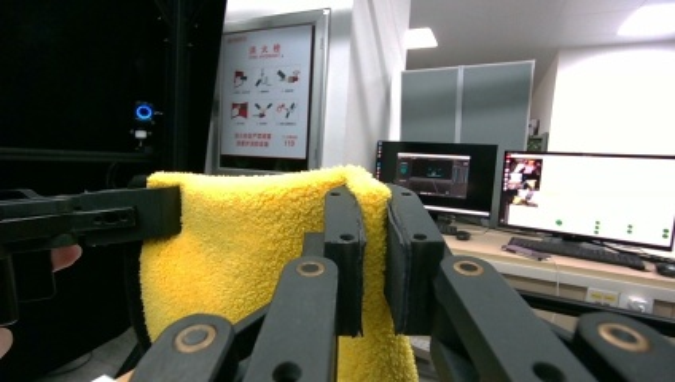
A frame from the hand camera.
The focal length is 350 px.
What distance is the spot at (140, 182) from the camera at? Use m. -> 0.17 meters.
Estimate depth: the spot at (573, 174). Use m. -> 1.44 meters.
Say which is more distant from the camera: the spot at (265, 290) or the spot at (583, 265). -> The spot at (583, 265).
